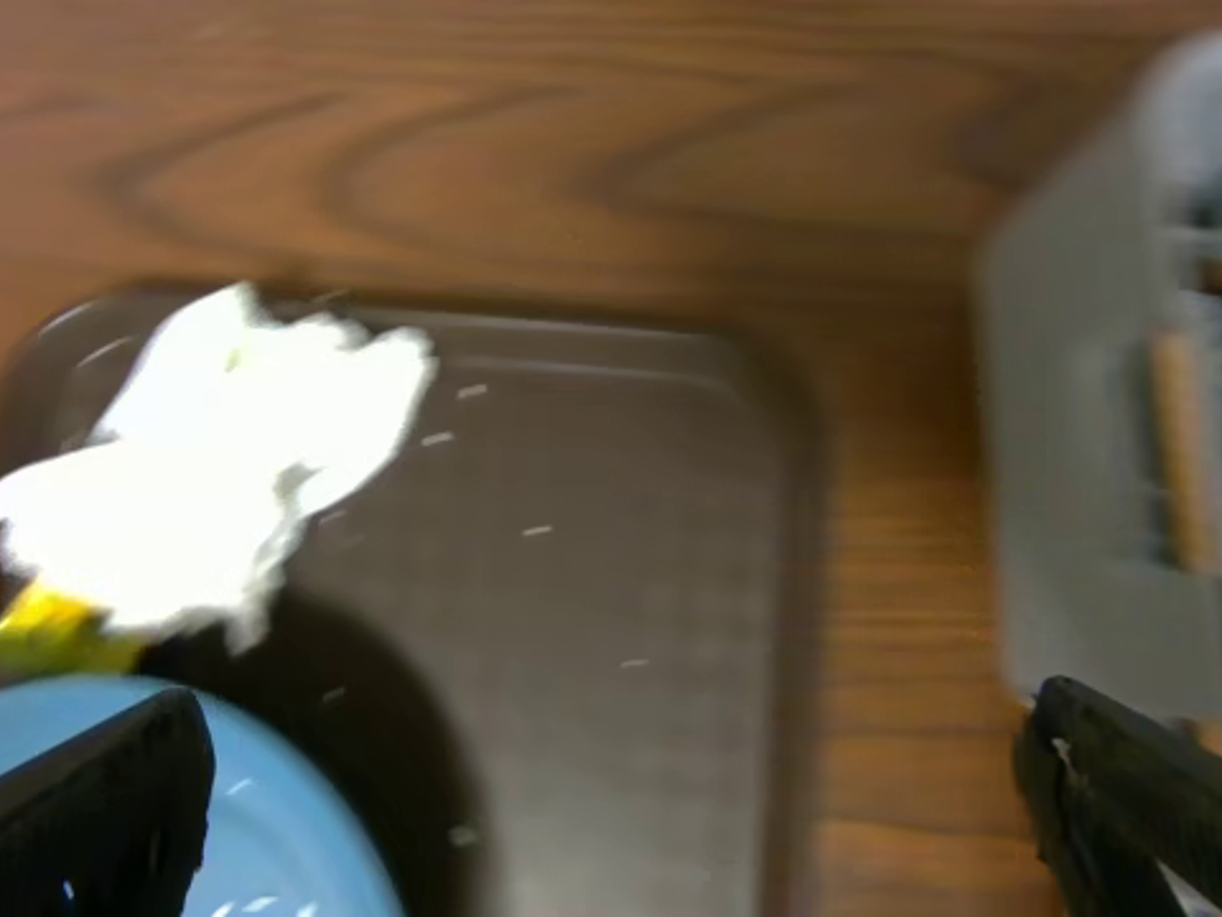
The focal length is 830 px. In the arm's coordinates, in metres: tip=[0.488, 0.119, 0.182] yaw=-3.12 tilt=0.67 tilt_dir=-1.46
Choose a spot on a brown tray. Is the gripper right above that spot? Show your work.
Brown tray: pixel (533, 666)
Going straight down, the gripper lands at: (643, 692)
Error right in the image ≈ -0.037 m
Error up in the image ≈ 0.008 m
Image right, in the arm's axes = (cos(yaw), sin(yaw)) = (cos(-3.12), sin(-3.12)) = (-1.000, -0.022)
Image up, in the arm's axes = (-sin(yaw), cos(yaw)) = (0.022, -1.000)
Move = error right × image right + error up × image up = -0.037 × (-1.000, -0.022) + 0.008 × (0.022, -1.000) = (0.037, -0.007) m
New position = tip + move = (0.488, 0.119) + (0.037, -0.007) = (0.525, 0.112) m
Length of the move = √(0.037² + (-0.007)²) = 0.038 m
Lined up (within 0.02 m)? 0.038 ≥ 0.02, so no
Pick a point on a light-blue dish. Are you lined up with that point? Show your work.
Light-blue dish: pixel (294, 864)
Going straight down, the gripper lands at: (643, 692)
Error right in the image ≈ -0.114 m
Error up in the image ≈ -0.056 m
Image right, in the arm's axes = (cos(yaw), sin(yaw)) = (cos(-3.12), sin(-3.12)) = (-1.000, -0.022)
Image up, in the arm's axes = (-sin(yaw), cos(yaw)) = (0.022, -1.000)
Move = error right × image right + error up × image up = -0.114 × (-1.000, -0.022) + (-0.056) × (0.022, -1.000) = (0.113, 0.059) m
New position = tip + move = (0.488, 0.119) + (0.113, 0.059) = (0.601, 0.178) m
Length of the move = √(0.113² + 0.059²) = 0.127 m
Lined up (within 0.02 m)? 0.127 ≥ 0.02, so no
